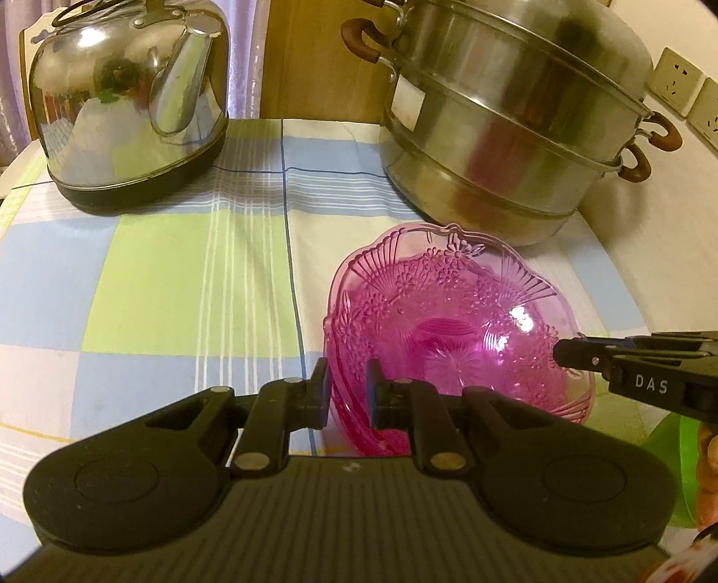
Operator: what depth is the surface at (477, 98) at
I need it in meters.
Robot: 0.223
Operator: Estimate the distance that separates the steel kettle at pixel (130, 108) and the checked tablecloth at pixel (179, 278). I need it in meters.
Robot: 0.153
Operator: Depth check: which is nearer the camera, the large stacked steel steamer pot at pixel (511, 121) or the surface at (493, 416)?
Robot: surface at (493, 416)
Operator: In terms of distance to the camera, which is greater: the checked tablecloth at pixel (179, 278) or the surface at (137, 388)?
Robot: checked tablecloth at pixel (179, 278)
